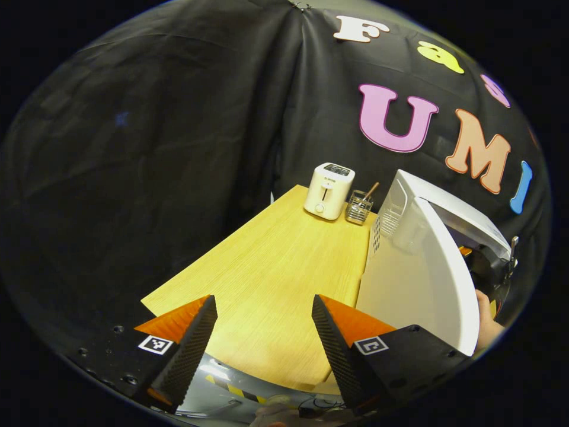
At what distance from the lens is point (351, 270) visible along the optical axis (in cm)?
42.5

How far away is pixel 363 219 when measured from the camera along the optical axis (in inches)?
24.71

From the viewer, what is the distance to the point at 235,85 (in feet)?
1.335

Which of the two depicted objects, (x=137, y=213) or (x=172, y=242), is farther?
(x=172, y=242)

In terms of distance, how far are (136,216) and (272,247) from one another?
1.074ft

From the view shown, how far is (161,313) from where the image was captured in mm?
222

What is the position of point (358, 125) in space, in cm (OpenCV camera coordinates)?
(31.1, -40.8, 66.1)

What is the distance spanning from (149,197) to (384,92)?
88.5 cm

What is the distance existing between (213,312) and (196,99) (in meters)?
0.474

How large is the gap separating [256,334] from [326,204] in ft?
1.503

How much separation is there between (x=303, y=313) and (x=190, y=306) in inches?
9.94

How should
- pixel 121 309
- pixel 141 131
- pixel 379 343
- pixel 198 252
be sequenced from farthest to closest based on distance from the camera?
pixel 198 252 > pixel 121 309 > pixel 141 131 > pixel 379 343

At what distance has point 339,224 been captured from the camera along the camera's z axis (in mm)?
609

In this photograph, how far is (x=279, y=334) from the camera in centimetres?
25.0

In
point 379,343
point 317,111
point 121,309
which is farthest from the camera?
point 317,111

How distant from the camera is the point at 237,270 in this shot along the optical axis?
35.5 centimetres

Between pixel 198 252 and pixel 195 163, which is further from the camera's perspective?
pixel 198 252

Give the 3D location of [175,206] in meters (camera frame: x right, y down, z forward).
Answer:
(-0.270, -0.022, 0.415)

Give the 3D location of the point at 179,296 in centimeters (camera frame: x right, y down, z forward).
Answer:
(-18.0, 16.5, 26.5)

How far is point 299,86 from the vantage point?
644 millimetres

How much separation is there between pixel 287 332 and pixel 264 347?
1.99 inches

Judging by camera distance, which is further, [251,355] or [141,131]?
[141,131]

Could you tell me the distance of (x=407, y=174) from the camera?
431 millimetres
